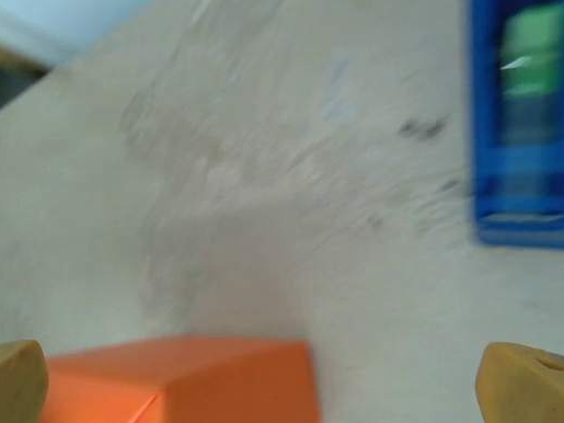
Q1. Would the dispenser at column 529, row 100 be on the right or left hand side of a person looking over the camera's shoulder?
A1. Right

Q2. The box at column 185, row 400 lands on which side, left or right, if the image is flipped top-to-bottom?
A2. Left

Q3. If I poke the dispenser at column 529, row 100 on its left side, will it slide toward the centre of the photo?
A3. No

